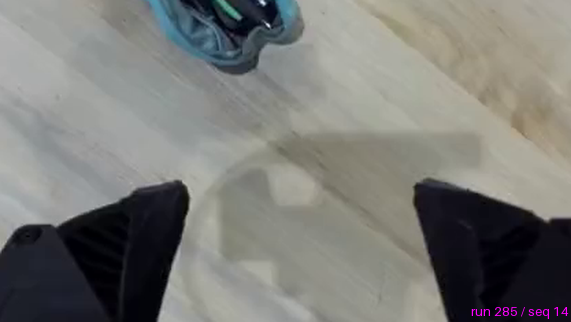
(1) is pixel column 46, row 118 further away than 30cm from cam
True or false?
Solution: True
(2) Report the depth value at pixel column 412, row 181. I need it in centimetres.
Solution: 41.4cm
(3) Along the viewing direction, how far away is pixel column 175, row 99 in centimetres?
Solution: 41.0cm
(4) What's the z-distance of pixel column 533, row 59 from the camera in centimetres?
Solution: 40.9cm
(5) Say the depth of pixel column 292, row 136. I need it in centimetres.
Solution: 41.2cm
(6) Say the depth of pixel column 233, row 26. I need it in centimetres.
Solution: 38.1cm
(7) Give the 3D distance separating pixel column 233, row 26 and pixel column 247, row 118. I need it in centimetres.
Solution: 7.4cm
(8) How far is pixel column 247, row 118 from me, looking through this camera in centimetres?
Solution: 41.2cm
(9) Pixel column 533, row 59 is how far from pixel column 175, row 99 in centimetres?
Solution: 29.6cm
